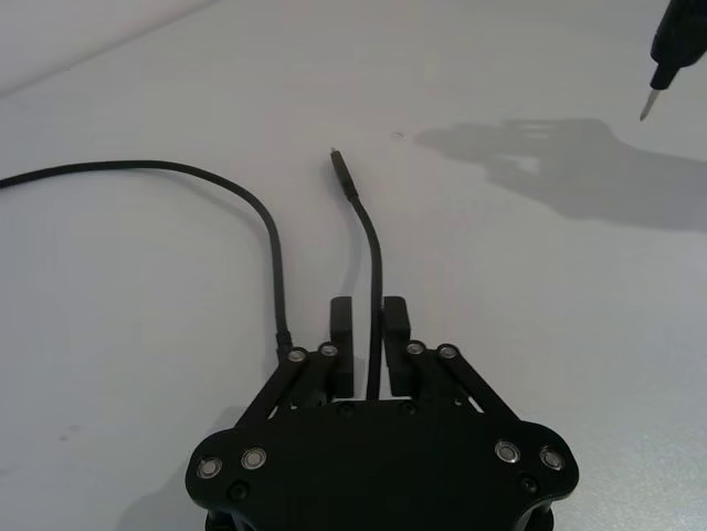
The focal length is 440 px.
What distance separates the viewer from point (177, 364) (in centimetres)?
18.6

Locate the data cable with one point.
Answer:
(378, 278)

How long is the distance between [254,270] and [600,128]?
0.249 metres

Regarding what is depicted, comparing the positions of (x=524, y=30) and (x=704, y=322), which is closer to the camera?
(x=704, y=322)

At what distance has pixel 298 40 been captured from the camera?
1.271 feet

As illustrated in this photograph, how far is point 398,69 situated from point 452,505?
1.098 ft

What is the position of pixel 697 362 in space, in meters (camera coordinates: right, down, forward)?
(0.146, 0.040, 0.181)

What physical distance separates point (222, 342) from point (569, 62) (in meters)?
0.351

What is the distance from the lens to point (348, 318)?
0.532ft

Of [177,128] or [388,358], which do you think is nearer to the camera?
[388,358]

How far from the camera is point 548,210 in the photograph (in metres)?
0.242

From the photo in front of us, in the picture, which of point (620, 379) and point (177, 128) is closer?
point (620, 379)

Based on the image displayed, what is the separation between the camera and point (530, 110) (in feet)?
1.010

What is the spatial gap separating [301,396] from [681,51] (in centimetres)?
24.2

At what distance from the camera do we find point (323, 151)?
0.918ft

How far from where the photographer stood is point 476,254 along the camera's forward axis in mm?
222

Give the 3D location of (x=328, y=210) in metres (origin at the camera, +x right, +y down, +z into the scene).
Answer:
(-0.013, -0.032, 0.245)

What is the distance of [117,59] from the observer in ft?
1.205
